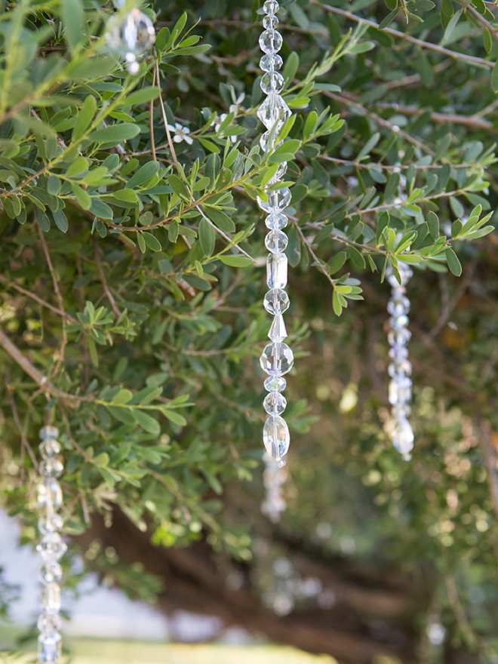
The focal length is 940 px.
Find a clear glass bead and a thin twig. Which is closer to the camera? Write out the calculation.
Clear glass bead: pixel (130, 36), depth ≈ 36.6 cm
Thin twig: pixel (104, 279), depth ≈ 56.6 cm
Comparison: 36.6 < 56.6
Answer: clear glass bead
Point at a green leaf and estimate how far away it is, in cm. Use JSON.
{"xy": [115, 133], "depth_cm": 39.8}
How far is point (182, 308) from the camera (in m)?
0.598
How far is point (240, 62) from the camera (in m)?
0.610
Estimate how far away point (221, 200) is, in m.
0.449
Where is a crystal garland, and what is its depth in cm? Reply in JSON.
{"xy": [399, 362], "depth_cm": 59.4}
